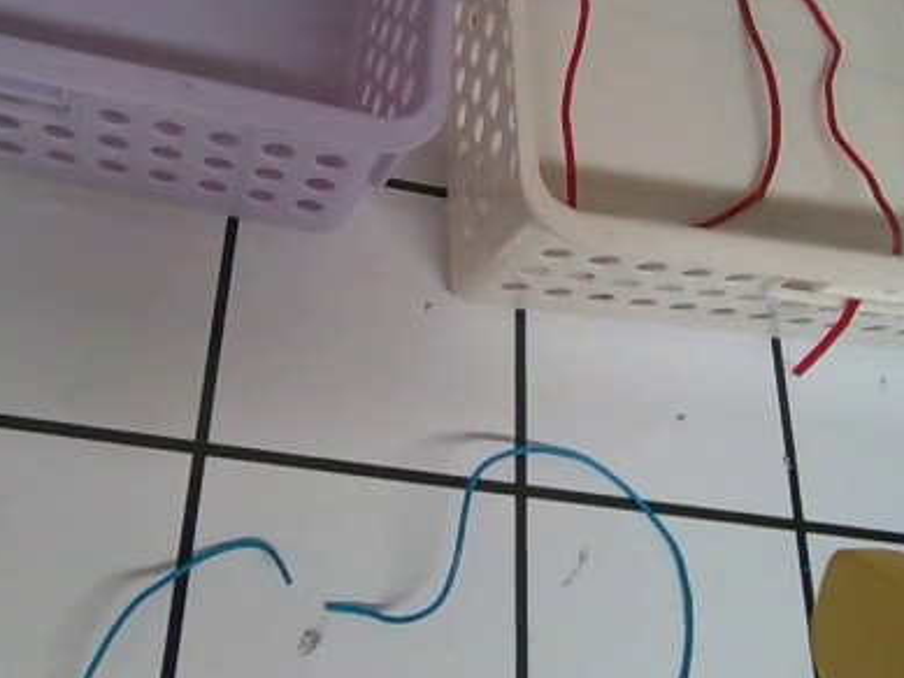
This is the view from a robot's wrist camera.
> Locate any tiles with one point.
x=31, y=300
